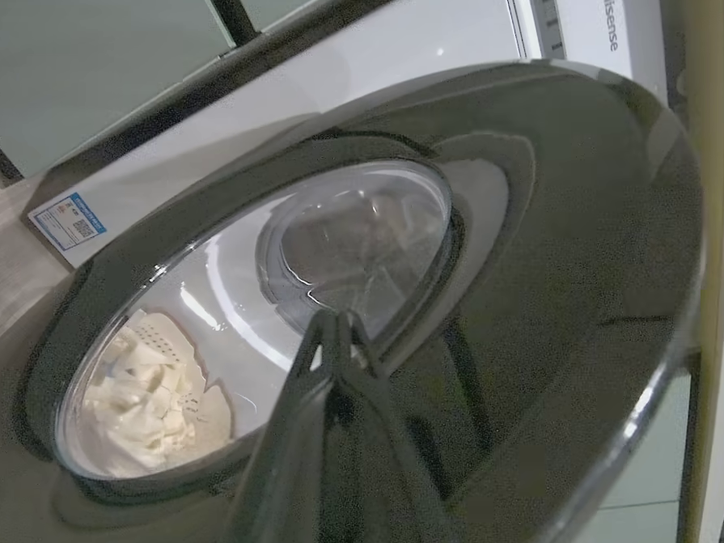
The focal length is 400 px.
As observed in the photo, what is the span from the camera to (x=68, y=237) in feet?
1.77

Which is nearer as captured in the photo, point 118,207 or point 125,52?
point 125,52

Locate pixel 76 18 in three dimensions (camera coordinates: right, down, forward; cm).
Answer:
(-29.7, -26.4, 37.5)

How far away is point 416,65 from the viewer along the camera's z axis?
1.224 ft

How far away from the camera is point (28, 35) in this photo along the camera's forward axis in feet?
1.27

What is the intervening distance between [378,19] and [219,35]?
15.7 centimetres

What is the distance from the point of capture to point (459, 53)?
36.8cm

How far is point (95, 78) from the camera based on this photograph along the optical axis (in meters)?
0.41

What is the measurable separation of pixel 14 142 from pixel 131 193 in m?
0.17

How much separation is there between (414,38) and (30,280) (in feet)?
2.09

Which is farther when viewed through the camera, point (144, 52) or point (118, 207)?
point (118, 207)

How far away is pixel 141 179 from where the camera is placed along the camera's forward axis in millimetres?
475

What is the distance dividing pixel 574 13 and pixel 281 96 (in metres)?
0.29

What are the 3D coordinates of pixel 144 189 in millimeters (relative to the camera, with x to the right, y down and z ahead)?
(-277, -104, 483)

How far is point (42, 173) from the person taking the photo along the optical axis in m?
0.50

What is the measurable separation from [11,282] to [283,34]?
1.753ft

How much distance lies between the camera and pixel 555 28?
36.2 centimetres

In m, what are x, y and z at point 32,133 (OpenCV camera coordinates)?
(-0.413, -0.173, 0.457)

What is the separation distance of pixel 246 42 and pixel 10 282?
50.1 cm

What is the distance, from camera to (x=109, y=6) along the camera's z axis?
14.42 inches
